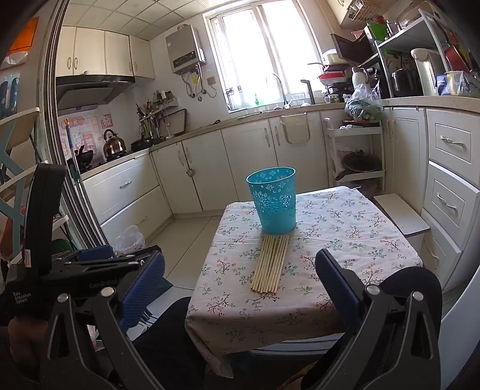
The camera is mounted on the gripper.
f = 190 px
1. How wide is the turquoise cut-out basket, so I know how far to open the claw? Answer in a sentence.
The estimated width of the turquoise cut-out basket is 109 mm.
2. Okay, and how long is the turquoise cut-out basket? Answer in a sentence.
Lengthwise, the turquoise cut-out basket comes in at around 194 mm.
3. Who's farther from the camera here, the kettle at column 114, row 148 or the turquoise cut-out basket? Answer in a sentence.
Depth comparison of the kettle at column 114, row 148 and the turquoise cut-out basket: the farther is the kettle.
